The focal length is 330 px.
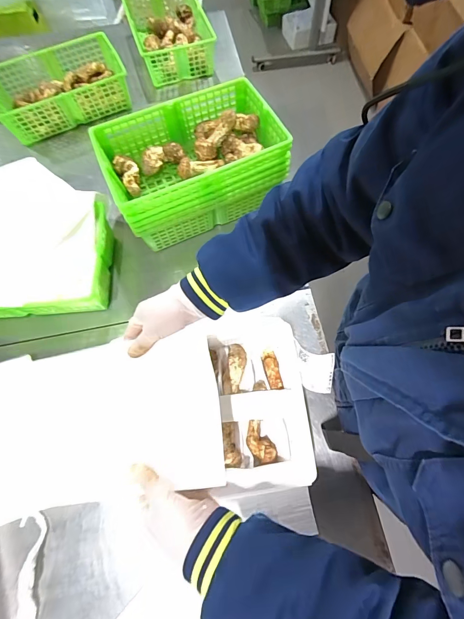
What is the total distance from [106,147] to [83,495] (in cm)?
60.4

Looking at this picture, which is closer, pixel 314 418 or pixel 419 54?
pixel 314 418

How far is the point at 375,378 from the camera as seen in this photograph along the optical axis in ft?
0.700

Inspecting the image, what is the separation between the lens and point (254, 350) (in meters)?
0.565

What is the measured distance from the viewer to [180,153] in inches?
26.03

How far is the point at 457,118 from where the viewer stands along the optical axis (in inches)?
7.00

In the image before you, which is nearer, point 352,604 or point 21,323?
point 352,604

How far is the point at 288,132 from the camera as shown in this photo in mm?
574

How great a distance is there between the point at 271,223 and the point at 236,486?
343 millimetres

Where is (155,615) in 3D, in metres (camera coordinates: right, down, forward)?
(-0.108, 0.433, 0.512)

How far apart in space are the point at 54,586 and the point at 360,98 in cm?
268.7

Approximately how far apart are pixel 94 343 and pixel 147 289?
14.8cm

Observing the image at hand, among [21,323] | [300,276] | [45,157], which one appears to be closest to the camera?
[300,276]

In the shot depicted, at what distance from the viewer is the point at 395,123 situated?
9.60 inches

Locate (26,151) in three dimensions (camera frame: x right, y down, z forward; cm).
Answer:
(-54.7, -42.7, 85.1)

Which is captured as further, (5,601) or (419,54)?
(419,54)

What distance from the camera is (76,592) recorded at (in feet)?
1.720

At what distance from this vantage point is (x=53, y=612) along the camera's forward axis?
51.5 cm

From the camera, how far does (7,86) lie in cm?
82.2

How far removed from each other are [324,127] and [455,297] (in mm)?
2419

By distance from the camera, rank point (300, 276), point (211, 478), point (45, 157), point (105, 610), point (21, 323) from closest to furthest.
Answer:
point (300, 276)
point (211, 478)
point (105, 610)
point (21, 323)
point (45, 157)

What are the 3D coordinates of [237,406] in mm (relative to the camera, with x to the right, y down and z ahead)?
(10, 144, 513)

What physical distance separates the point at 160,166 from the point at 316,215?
0.448 meters
